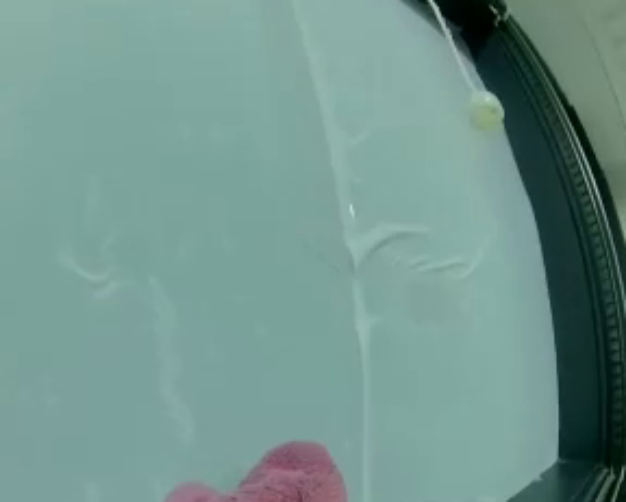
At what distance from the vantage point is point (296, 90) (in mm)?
203

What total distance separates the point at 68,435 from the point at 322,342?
4.54 inches

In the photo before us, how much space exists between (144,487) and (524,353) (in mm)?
360

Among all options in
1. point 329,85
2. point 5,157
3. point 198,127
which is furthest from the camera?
point 329,85

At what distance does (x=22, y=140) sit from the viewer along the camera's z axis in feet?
0.332

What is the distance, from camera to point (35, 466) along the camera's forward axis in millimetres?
64

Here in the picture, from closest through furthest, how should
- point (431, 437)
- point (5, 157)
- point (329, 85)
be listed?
point (5, 157) → point (431, 437) → point (329, 85)

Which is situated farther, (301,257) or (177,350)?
(301,257)

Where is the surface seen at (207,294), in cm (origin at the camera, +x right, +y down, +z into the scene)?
(-4.1, 1.6, 12.5)

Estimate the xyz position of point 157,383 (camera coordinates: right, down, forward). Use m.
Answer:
(-0.054, 0.045, 0.100)

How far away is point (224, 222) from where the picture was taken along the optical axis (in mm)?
142

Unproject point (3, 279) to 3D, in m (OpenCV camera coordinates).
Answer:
(-0.101, 0.001, 0.081)

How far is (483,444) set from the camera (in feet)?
0.733

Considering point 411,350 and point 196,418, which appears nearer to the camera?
point 196,418

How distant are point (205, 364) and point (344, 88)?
206mm

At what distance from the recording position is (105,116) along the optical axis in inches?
4.95

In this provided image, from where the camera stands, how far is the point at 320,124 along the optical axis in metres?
0.204

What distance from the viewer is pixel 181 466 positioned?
9.3 cm

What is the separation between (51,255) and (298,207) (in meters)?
0.114

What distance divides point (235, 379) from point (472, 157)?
328 millimetres

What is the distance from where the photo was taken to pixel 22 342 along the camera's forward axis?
77 millimetres

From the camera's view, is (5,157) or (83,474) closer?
(83,474)

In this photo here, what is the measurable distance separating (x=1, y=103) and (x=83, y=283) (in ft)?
0.288
